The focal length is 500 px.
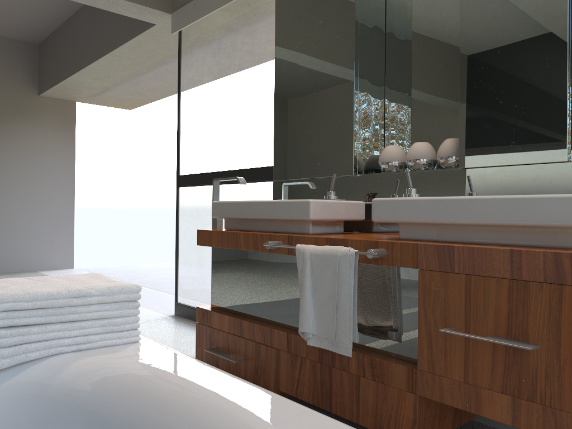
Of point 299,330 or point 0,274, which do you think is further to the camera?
point 0,274

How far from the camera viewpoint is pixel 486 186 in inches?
74.4

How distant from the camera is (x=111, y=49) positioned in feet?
15.4

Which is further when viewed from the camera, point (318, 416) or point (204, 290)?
point (204, 290)

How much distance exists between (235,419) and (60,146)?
269 inches

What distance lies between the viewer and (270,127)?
17.7 ft

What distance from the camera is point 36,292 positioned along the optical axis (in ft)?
3.21

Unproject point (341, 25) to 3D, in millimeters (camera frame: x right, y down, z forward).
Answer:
(274, -907, 2440)

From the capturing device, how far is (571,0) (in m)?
1.68

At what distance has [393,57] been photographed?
2.49 m

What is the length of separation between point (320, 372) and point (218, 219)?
1174mm

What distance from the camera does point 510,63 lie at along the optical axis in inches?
71.2

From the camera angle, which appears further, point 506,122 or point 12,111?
point 12,111

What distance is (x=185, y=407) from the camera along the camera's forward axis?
767 mm

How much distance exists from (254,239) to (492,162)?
1.03 m

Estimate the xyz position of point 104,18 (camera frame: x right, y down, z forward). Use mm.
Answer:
(-1782, -1875, 4854)

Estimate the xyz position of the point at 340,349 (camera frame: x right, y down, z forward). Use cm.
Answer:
(19, 48, 169)

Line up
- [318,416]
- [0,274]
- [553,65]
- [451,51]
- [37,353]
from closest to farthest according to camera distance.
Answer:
[318,416], [37,353], [553,65], [451,51], [0,274]

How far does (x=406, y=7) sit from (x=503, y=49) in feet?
2.48

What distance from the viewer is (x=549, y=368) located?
1273mm

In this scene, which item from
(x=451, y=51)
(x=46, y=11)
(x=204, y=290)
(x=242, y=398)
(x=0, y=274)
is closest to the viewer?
(x=242, y=398)

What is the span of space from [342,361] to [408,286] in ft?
1.28

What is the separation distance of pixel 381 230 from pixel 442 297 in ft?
2.54
